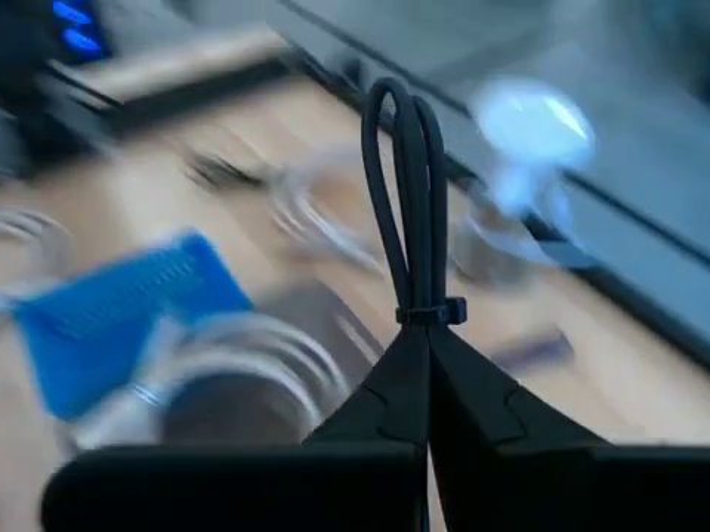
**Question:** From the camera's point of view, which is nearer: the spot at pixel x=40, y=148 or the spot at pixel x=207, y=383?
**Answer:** spot at pixel x=207, y=383

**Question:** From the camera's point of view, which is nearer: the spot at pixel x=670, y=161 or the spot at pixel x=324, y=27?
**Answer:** spot at pixel x=670, y=161

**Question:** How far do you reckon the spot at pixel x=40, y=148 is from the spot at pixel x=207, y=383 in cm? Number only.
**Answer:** 38

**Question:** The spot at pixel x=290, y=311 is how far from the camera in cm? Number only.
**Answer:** 37

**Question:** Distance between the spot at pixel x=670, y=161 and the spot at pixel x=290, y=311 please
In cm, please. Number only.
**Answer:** 225

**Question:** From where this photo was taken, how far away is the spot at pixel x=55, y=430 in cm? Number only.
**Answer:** 39

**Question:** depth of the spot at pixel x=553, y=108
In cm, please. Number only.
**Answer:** 39

